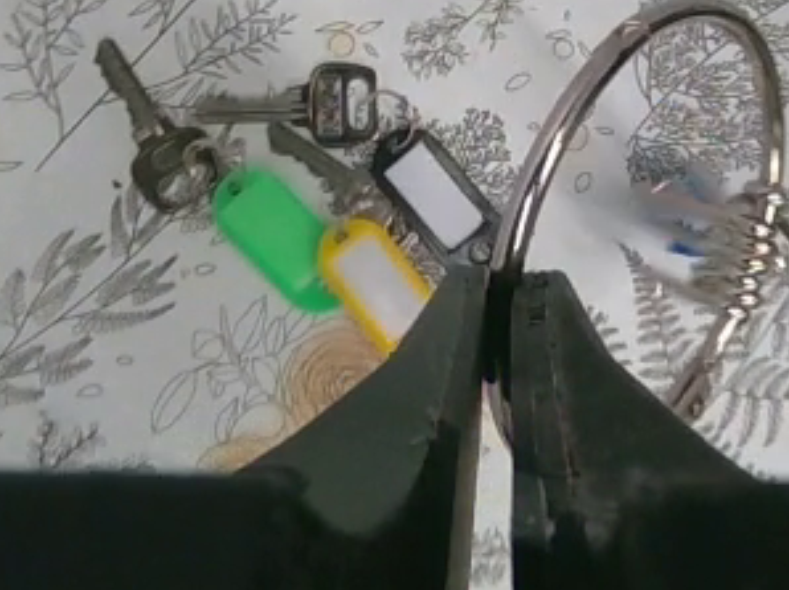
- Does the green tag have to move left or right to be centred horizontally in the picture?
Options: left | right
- right
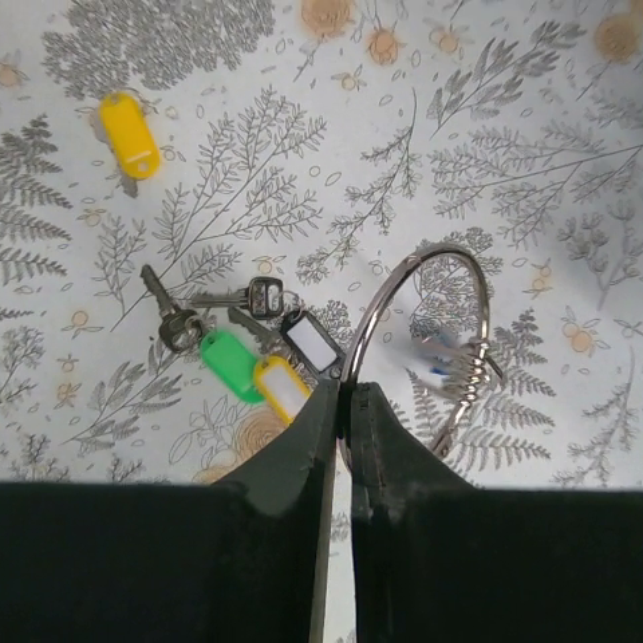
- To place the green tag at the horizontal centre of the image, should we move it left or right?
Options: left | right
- right
